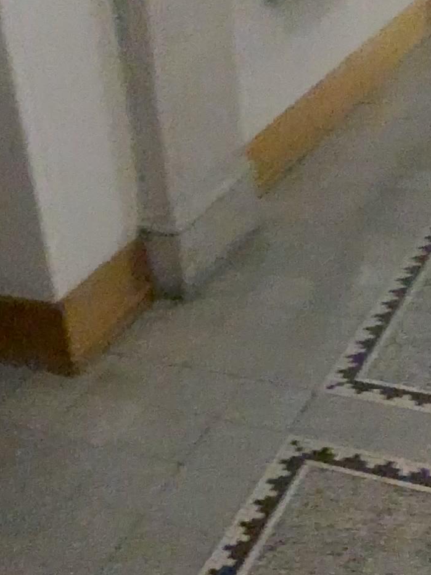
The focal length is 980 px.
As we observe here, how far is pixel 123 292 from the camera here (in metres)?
3.06

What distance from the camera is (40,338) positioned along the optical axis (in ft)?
9.13

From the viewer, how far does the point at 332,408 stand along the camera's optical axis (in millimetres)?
2563

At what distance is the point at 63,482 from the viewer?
2384 mm

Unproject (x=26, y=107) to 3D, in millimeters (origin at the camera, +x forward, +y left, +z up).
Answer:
(2535, 489, 466)

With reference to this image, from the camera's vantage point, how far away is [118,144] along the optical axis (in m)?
2.98

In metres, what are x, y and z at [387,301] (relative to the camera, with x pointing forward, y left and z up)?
(3.03, -0.53, -0.04)

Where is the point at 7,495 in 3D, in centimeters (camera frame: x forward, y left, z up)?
(235, 50, -50)

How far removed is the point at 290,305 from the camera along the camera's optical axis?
121 inches

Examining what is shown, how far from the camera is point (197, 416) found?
2576 millimetres

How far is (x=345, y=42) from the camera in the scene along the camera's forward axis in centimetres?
487

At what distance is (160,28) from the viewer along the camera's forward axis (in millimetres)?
2932
